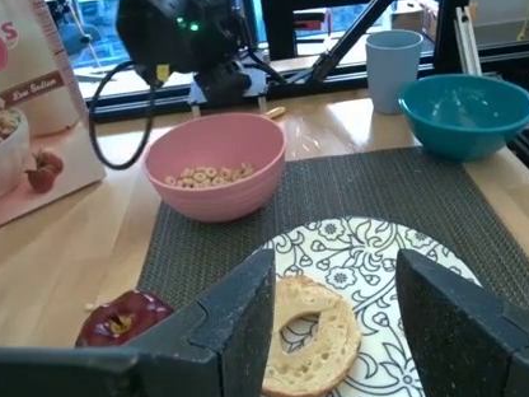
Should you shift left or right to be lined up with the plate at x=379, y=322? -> right
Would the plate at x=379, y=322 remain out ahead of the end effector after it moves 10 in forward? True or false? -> false
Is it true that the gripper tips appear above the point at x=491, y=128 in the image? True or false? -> false
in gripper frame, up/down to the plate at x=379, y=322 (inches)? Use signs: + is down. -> 5.9
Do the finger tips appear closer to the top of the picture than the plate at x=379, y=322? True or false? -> true
